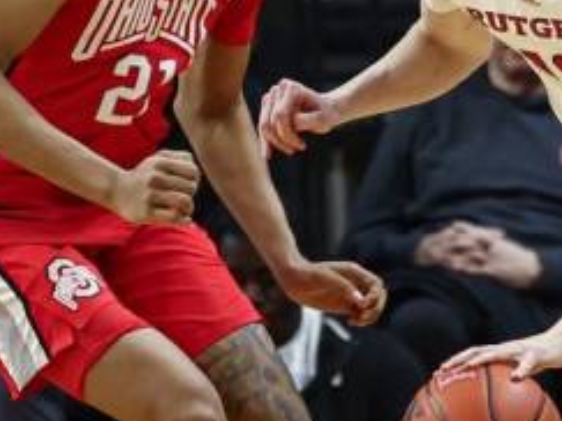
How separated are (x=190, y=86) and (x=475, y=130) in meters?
3.99

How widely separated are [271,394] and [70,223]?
1.80ft

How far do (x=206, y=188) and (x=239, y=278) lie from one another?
1103 millimetres

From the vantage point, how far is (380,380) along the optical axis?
1453 cm

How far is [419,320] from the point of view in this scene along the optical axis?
47.8 ft

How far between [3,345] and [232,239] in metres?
3.80

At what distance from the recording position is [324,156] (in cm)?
1714

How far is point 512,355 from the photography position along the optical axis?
31.5 ft

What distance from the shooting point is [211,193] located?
1549 cm

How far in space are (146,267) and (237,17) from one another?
64 centimetres

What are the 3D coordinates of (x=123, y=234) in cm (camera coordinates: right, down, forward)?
(-32, 5, 1112)

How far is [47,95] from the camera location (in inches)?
429

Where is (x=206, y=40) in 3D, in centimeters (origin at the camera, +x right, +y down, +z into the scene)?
(-16, -36, 1152)

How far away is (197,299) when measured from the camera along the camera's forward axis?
11.2 meters

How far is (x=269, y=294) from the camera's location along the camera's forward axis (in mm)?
14403

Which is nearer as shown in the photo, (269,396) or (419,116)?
(269,396)

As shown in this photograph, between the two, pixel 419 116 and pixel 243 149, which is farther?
pixel 419 116

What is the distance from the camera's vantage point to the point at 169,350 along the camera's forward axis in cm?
1062

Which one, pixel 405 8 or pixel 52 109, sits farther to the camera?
pixel 405 8

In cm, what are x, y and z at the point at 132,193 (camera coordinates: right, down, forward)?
(-28, -3, 1022)

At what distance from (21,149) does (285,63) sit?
6581 millimetres
